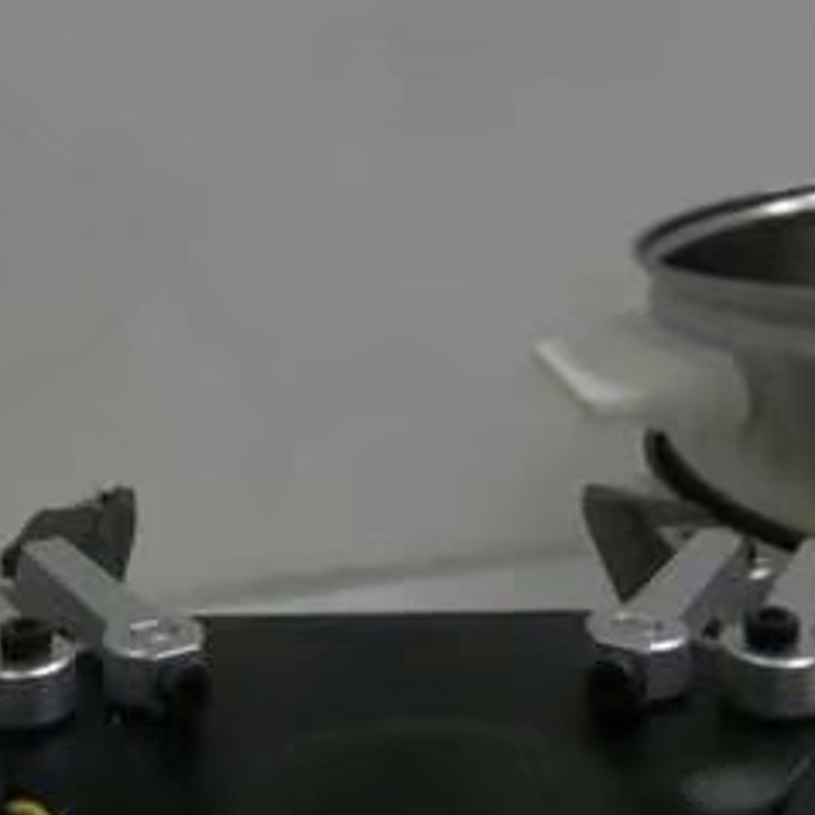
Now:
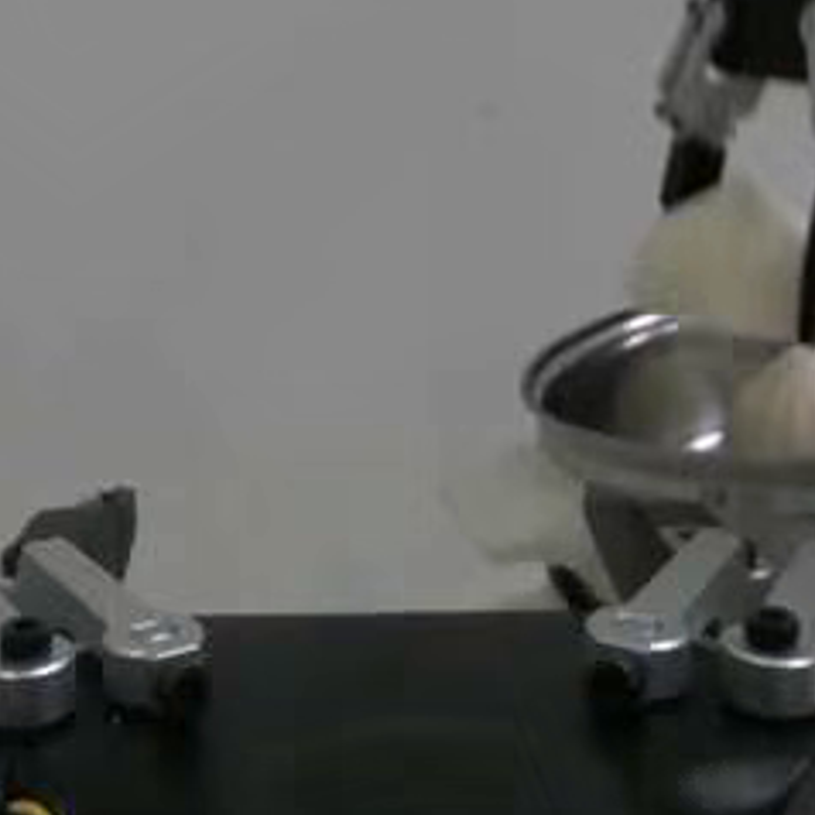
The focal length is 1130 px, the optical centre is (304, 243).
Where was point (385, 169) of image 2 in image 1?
[485, 52]
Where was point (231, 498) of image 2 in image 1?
[294, 390]
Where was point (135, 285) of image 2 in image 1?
[211, 156]
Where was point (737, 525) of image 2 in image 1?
out of view
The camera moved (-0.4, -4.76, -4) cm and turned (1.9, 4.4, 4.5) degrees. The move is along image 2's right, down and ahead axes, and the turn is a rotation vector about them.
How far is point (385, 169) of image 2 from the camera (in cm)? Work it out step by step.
Match in image 1: (485, 52)
Lens distortion: small
Without the rotation = (485, 52) rotated by (-1.9, -4.4, -4.5) degrees = (382, 82)
Disparity in y = 82 - 169 = -87 px
Pixels from centre = 82 - 243 = -161 px
Depth = (focal length · move down - pixels from centre · move ahead) / disparity = (1130 · (-4.76) - (-161) · (-4)) / (-87) = (-5378.8 - 644) / (-87) = -6022.8 / (-87) = 69.2 cm
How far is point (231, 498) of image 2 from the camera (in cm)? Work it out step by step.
Match in image 1: (294, 390)
Lens distortion: small
Without the rotation = (294, 390) rotated by (-1.9, -4.4, -4.5) degrees = (220, 433)
Disparity in y = 433 - 498 = -65 px
Pixels from centre = 433 - 243 = 190 px
Depth = (focal length · move down - pixels from centre · move ahead) / disparity = (1130 · (-4.76) - 190 · (-4)) / (-65) = (-5378.8 - (-760)) / (-65) = -4618.8 / (-65) = 71.1 cm
